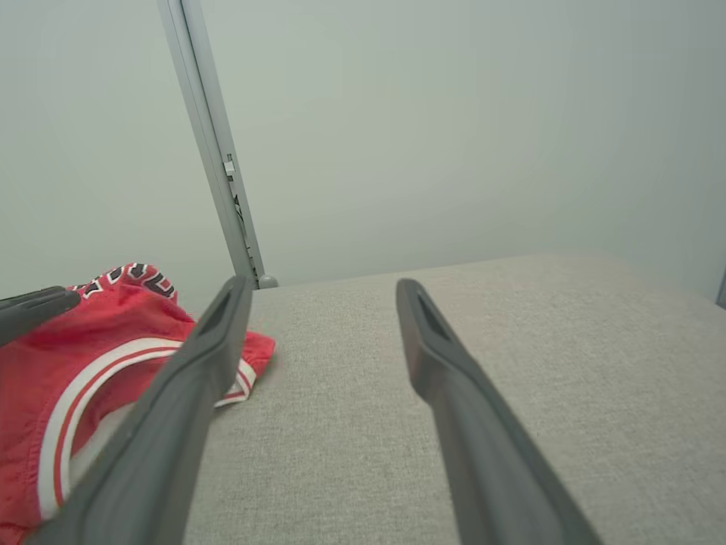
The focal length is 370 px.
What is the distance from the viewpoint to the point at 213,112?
648 mm

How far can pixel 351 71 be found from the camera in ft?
2.068

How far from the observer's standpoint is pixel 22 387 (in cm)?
20.2

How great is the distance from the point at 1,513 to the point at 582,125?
0.874m

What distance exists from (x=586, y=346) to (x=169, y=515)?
1.106 feet

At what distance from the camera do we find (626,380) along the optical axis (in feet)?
0.920

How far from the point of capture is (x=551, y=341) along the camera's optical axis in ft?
1.069

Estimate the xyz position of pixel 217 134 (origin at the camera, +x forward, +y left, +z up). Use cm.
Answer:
(66.5, 27.0, 25.7)

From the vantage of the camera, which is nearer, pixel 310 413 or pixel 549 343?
pixel 310 413

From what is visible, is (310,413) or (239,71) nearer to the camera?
(310,413)

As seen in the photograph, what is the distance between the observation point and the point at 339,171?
705 mm

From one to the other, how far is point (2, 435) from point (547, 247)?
84.8 cm

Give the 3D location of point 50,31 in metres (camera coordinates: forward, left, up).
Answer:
(0.567, 0.536, 0.416)

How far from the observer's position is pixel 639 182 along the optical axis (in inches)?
28.89

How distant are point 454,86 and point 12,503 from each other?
29.10 inches

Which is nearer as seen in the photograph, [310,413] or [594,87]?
[310,413]

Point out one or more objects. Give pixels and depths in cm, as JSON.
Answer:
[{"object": "garment", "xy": [97, 340], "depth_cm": 23.3}]

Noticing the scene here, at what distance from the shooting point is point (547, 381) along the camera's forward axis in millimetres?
284
